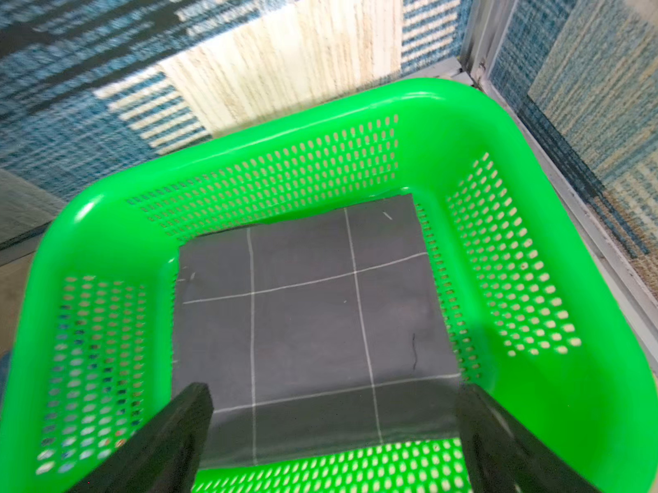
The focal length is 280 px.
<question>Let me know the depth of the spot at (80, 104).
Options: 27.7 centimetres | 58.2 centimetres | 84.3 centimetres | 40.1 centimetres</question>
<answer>27.7 centimetres</answer>
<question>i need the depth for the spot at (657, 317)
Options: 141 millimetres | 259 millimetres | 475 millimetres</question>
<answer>259 millimetres</answer>
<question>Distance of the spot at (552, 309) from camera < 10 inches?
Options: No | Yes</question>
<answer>Yes</answer>
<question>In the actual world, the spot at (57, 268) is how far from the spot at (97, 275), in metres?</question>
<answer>0.027 metres</answer>
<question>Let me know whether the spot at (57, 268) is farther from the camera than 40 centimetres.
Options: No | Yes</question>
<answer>No</answer>
